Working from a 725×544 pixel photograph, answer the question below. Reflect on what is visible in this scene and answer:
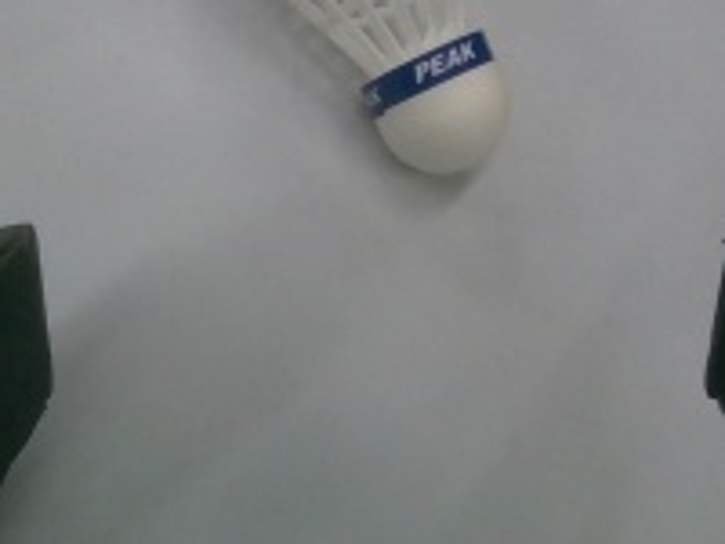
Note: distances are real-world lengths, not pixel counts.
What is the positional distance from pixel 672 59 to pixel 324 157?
4.35 inches

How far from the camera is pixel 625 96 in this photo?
198mm

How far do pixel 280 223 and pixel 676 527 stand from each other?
95mm

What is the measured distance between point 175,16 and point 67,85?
0.03m

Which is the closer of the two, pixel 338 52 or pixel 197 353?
pixel 197 353

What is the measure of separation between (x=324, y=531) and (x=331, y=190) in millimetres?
62

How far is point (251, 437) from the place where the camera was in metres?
0.13

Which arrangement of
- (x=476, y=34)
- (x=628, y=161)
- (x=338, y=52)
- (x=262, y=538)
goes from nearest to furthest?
(x=262, y=538), (x=476, y=34), (x=338, y=52), (x=628, y=161)

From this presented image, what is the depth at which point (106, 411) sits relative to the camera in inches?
4.77

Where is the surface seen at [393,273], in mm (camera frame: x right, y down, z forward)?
(6, 0, 152)

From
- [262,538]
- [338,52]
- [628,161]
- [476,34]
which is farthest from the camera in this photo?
[628,161]

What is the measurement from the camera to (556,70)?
19.1cm

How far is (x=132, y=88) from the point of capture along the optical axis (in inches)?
5.59

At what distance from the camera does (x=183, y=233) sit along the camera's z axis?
136mm

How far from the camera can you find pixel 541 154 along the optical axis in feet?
0.59

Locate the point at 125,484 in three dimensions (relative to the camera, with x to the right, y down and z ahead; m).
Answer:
(-0.036, 0.032, 0.119)

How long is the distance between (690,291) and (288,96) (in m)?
0.10

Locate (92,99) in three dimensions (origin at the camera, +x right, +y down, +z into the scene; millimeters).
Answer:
(-49, -31, 138)

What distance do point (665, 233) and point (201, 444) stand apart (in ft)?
0.39

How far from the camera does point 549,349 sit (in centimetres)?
16.1

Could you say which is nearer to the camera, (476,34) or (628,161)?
(476,34)

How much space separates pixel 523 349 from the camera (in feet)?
0.52
